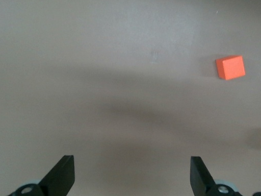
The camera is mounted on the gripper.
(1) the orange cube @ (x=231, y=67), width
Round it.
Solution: I'd estimate 6cm.
